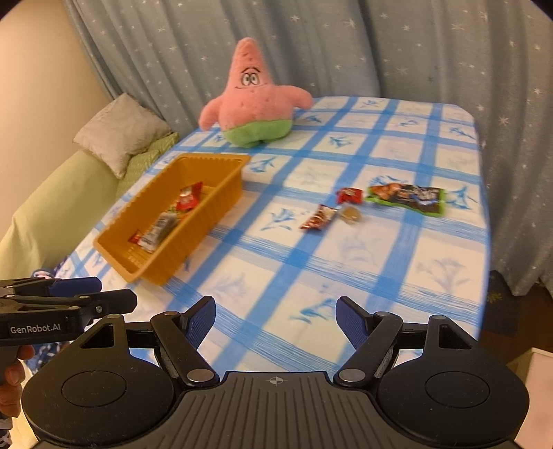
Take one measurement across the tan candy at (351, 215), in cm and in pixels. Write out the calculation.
Real size ≈ 3.0 cm
Edges: (341, 208), (360, 221)
Apparent size = √((360 − 341)² + (221 − 208)²) = 23 px
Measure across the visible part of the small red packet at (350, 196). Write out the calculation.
Real size ≈ 3.7 cm
Edges: (336, 196), (362, 196)
Apparent size = 362 − 336 = 26 px
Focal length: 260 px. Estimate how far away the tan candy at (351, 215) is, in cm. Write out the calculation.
Depth = focal length × real size / apparent size = 260 × 3.0 / 23 = 33.9 cm
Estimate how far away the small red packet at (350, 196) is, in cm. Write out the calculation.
Depth = focal length × real size / apparent size = 260 × 3.7 / 26 = 37.0 cm
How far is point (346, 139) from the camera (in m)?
0.468
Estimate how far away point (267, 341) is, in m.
0.256
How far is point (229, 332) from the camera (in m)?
0.277
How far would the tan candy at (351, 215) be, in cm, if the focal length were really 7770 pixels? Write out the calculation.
Depth = focal length × real size / apparent size = 7770 × 3.0 / 23 = 1013.5 cm
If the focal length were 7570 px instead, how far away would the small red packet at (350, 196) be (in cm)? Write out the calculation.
Depth = focal length × real size / apparent size = 7570 × 3.7 / 26 = 1077.3 cm
